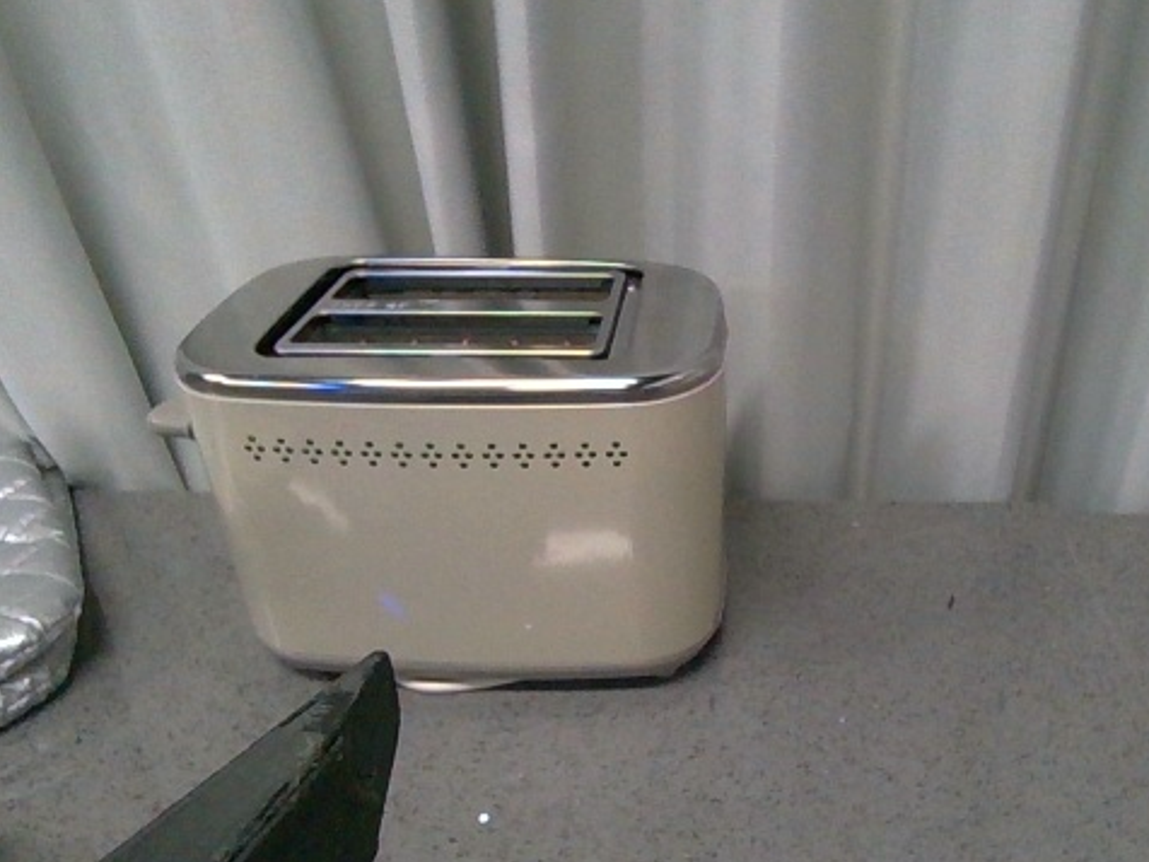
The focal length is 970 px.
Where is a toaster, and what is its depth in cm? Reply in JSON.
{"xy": [464, 452], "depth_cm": 41.6}
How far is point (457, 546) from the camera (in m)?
0.442
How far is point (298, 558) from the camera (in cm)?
45.3
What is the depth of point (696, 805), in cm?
43.4
